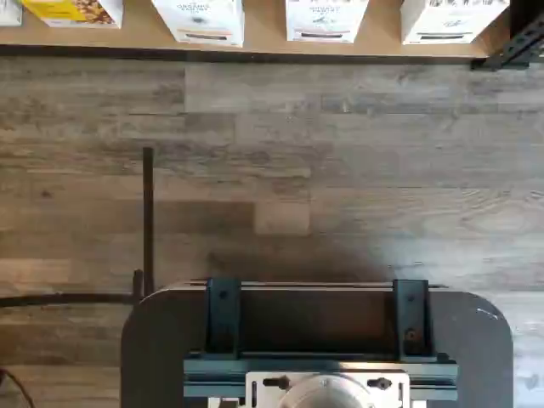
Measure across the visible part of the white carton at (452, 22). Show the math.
Physical size ≈ 14.8 cm
Endpoints: (401, 22), (490, 22)
Size in the image = 490 − 401 = 89 px
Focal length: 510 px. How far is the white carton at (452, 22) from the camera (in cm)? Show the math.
Depth = focal length × physical size ÷ size in the image = 510 × 14.8 ÷ 89 = 84.8 cm
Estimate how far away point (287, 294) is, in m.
0.665
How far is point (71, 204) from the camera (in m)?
1.003
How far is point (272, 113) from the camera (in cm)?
99.6
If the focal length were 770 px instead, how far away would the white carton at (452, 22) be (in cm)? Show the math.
Depth = focal length × physical size ÷ size in the image = 770 × 14.8 ÷ 89 = 128.0 cm
